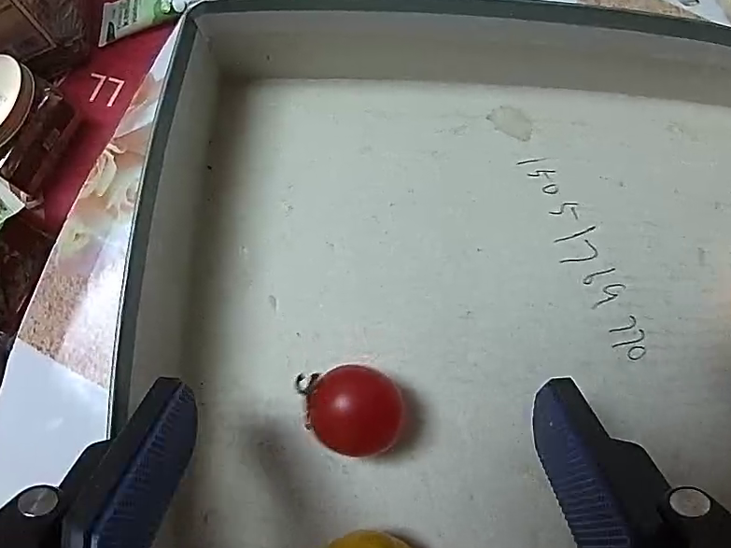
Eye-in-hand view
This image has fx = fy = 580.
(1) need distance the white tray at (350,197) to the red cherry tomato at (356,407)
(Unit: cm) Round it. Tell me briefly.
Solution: About 6 cm, straight-line.
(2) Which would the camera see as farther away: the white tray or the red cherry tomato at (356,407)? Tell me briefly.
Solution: The white tray is farther.
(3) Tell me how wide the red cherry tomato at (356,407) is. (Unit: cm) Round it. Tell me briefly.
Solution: My estimate is 2 cm.
